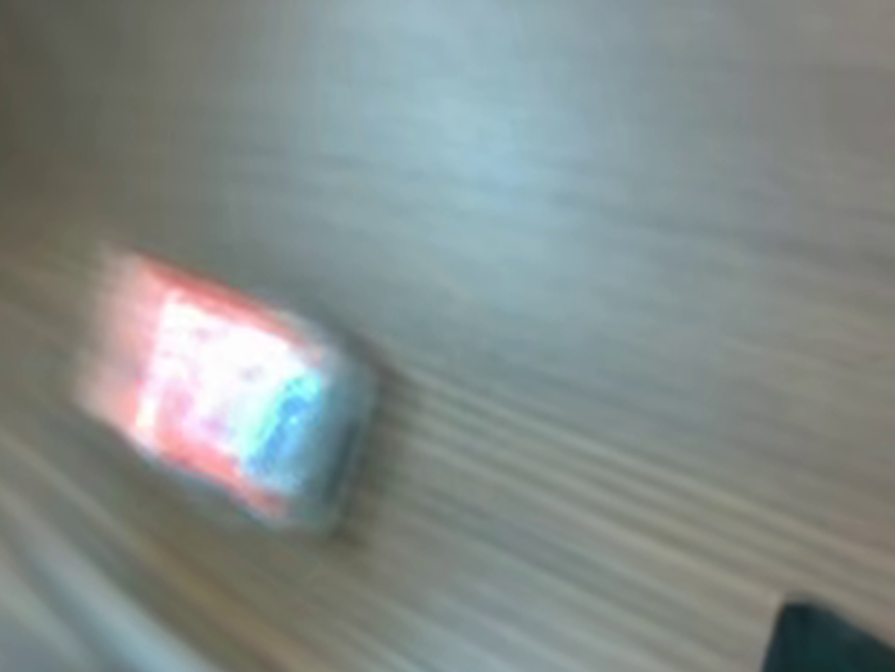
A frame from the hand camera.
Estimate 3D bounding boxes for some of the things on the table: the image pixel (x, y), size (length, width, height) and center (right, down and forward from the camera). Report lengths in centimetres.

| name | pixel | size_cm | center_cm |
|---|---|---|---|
| red and white packet | [236, 395] | [13.6, 6.6, 3.1] | [-8.4, 1.5, 29.9] |

